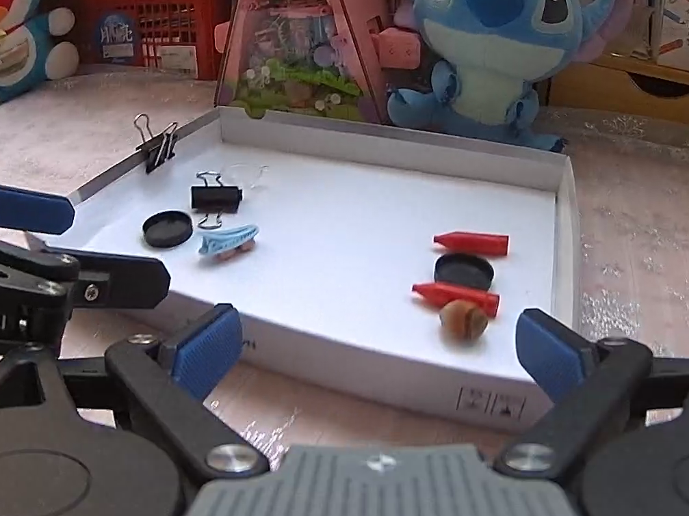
Seen from the reverse side of a transparent slide of this photo, which side of the round blue-and-white plush is the brown acorn on: left or right?
Options: right | left
left
Suppose scene points in front of the lens get negative z values. Which object's z is the maximum of the two, the brown acorn or the round blue-and-white plush?
Options: the round blue-and-white plush | the brown acorn
the brown acorn
If the arm drove the camera straight at either of the brown acorn or the round blue-and-white plush at the same speed, which would leave more time to stop before impact?
Options: the brown acorn | the round blue-and-white plush
the round blue-and-white plush
Using clock directions with 12 straight ahead, is the round blue-and-white plush nearer 9 o'clock or 3 o'clock for someone in front of the camera facing it?
Options: 3 o'clock | 9 o'clock
3 o'clock
